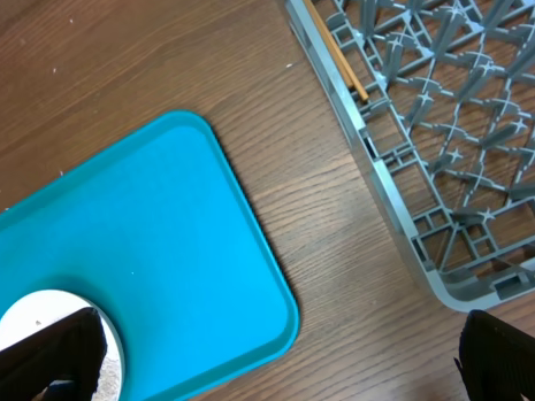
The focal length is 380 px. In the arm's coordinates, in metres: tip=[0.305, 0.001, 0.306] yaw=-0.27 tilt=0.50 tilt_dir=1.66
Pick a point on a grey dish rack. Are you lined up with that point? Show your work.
Grey dish rack: at (499, 136)
Going straight down, the gripper lands at: (337, 236)
Error right in the image ≈ 0.147 m
Error up in the image ≈ 0.096 m
Image right, in the arm's axes = (cos(yaw), sin(yaw)) = (cos(-0.27), sin(-0.27)) = (0.964, -0.267)
Image up, in the arm's axes = (-sin(yaw), cos(yaw)) = (0.267, 0.964)
Move = error right × image right + error up × image up = 0.147 × (0.964, -0.267) + 0.096 × (0.267, 0.964) = (0.167, 0.053) m
Target = tip + move = (0.305, 0.001) + (0.167, 0.053) = (0.472, 0.054) m
Length of the move = √(0.167² + 0.053²) = 0.175 m
Lined up (within 0.02 m)? 0.175 ≥ 0.02, so no
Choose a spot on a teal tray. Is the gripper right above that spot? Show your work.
Teal tray: at (137, 236)
Going straight down, the gripper lands at: (337, 236)
Error right in the image ≈ -0.240 m
Error up in the image ≈ -0.005 m
Image right, in the arm's axes = (cos(yaw), sin(yaw)) = (cos(-0.27), sin(-0.27)) = (0.964, -0.267)
Image up, in the arm's axes = (-sin(yaw), cos(yaw)) = (0.267, 0.964)
Move = error right × image right + error up × image up = -0.240 × (0.964, -0.267) + (-0.005) × (0.267, 0.964) = (-0.233, 0.059) m
Target = tip + move = (0.305, 0.001) + (-0.233, 0.059) = (0.072, 0.060) m
Length of the move = √((-0.233)² + 0.059²) = 0.240 m
Lined up (within 0.02 m)? 0.240 ≥ 0.02, so no
